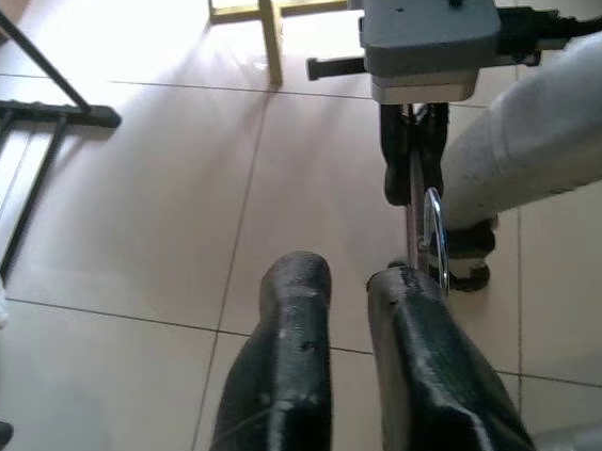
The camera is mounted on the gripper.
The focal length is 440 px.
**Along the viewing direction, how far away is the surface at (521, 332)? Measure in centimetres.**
76.1 centimetres

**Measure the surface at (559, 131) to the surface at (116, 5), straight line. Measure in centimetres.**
117.6 centimetres

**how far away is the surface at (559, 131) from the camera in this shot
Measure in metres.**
0.324 metres

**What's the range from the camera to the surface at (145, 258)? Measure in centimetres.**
89.8 centimetres

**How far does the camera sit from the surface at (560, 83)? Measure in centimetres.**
31.8 centimetres

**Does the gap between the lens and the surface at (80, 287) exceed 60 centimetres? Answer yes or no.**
Yes

